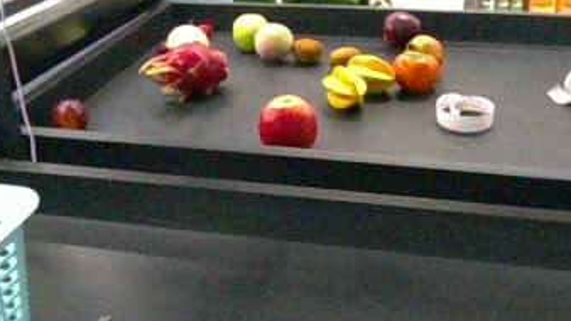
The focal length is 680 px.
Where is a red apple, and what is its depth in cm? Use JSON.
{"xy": [288, 117], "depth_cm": 103.1}
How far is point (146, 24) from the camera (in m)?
1.44
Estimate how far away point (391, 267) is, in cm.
79.7
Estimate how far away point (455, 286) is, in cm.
76.8
